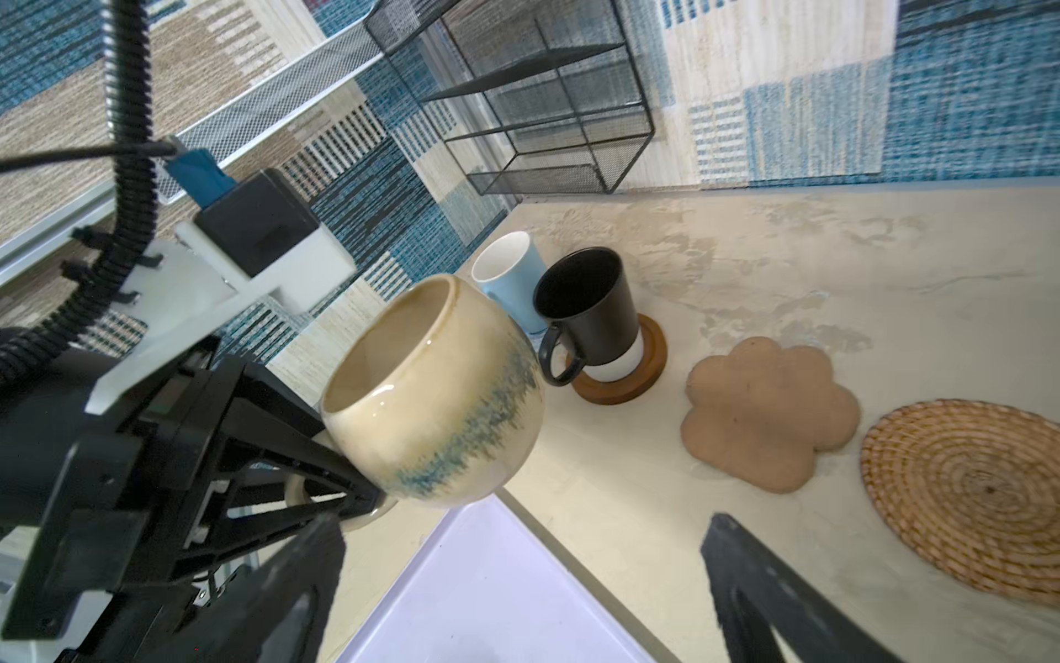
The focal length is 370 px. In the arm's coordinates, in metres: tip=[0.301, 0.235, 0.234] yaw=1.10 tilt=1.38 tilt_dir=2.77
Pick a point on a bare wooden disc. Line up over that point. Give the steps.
Bare wooden disc: at (624, 390)
Where the gripper would land: below the image
Gap right in the image ≈ 0.007 m
Gap up in the image ≈ 0.204 m
Image right, in the arm's axes = (cos(yaw), sin(yaw)) = (cos(1.10), sin(1.10)) = (0.454, 0.891)
Image up, in the arm's axes = (-sin(yaw), cos(yaw)) = (-0.891, 0.454)
Move = gap right * image right + gap up * image up = 0.007 * (0.454, 0.891) + 0.204 * (-0.891, 0.454) = (-0.179, 0.099) m
Goal = tip + move = (0.301, 0.235) + (-0.179, 0.099) = (0.122, 0.334) m
Distance to move = sqrt((-0.179)^2 + 0.099^2) = 0.205 m
Already lined up (within 0.02 m)? 0.205 >= 0.02, so no
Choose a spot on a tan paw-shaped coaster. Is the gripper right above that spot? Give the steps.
Tan paw-shaped coaster: at (770, 412)
Where the gripper would land: below the image
Gap right in the image ≈ 0.111 m
Gap up in the image ≈ 0.143 m
Image right, in the arm's axes = (cos(yaw), sin(yaw)) = (cos(1.10), sin(1.10)) = (0.454, 0.891)
Image up, in the arm's axes = (-sin(yaw), cos(yaw)) = (-0.891, 0.454)
Move = gap right * image right + gap up * image up = 0.111 * (0.454, 0.891) + 0.143 * (-0.891, 0.454) = (-0.077, 0.164) m
Goal = tip + move = (0.301, 0.235) + (-0.077, 0.164) = (0.224, 0.399) m
Distance to move = sqrt((-0.077)^2 + 0.164^2) = 0.181 m
Lined up (within 0.02 m)? 0.181 >= 0.02, so no
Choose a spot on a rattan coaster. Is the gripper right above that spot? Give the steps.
Rattan coaster: at (958, 461)
Where the gripper would land: below the image
Gap right in the image ≈ 0.185 m
Gap up in the image ≈ 0.081 m
Image right, in the arm's axes = (cos(yaw), sin(yaw)) = (cos(1.10), sin(1.10)) = (0.454, 0.891)
Image up, in the arm's axes = (-sin(yaw), cos(yaw)) = (-0.891, 0.454)
Move = gap right * image right + gap up * image up = 0.185 * (0.454, 0.891) + 0.081 * (-0.891, 0.454) = (0.012, 0.202) m
Goal = tip + move = (0.301, 0.235) + (0.012, 0.202) = (0.313, 0.437) m
Distance to move = sqrt(0.012^2 + 0.202^2) = 0.202 m
Lined up (within 0.02 m)? 0.202 >= 0.02, so no
